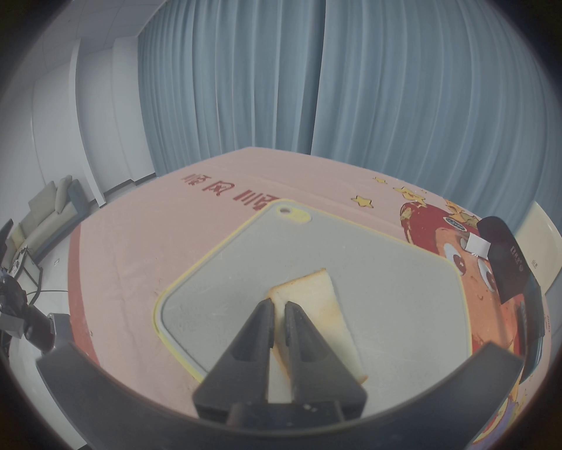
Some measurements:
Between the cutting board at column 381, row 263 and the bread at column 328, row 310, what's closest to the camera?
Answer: The bread
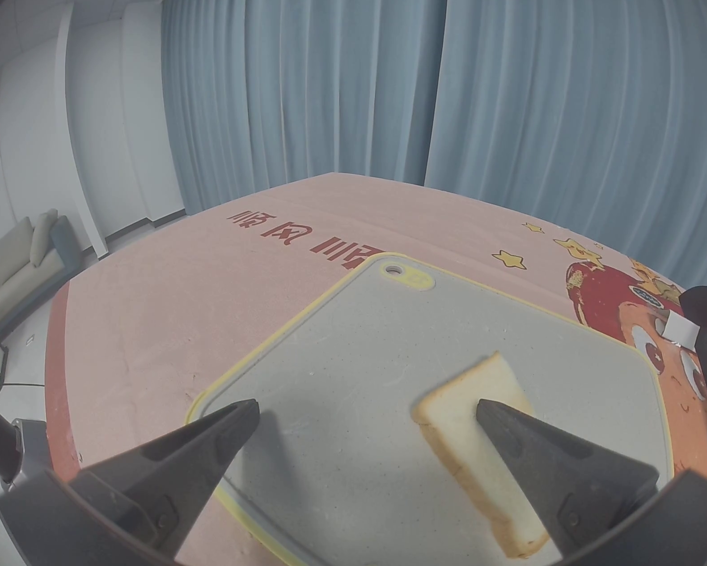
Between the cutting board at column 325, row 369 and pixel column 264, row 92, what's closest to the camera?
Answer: The cutting board at column 325, row 369
